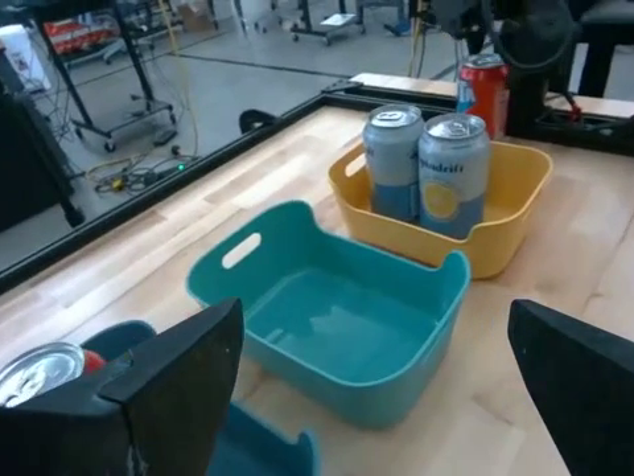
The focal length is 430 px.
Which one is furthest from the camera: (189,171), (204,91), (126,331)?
(204,91)

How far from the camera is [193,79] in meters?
4.017

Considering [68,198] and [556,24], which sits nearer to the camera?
[556,24]

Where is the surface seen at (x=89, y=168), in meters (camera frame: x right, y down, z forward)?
(-1.447, -0.441, 2.791)

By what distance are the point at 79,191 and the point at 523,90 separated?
102.14 inches

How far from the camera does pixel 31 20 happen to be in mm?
2849

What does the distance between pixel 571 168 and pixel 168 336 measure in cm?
57.4

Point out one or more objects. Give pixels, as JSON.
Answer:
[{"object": "yellow-orange tray", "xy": [518, 198]}]

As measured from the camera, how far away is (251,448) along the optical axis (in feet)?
0.943

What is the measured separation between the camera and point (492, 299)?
38.1 centimetres

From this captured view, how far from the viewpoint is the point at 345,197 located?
0.483m

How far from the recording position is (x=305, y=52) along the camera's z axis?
422.5 cm

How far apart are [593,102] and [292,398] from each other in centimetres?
65.9

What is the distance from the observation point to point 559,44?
0.431 m

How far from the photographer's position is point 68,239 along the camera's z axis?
21.75 inches

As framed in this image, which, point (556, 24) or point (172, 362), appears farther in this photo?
point (556, 24)

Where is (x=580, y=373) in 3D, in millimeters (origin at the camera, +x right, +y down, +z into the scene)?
(50, 25, 77)

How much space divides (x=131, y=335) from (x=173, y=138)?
2.886 metres
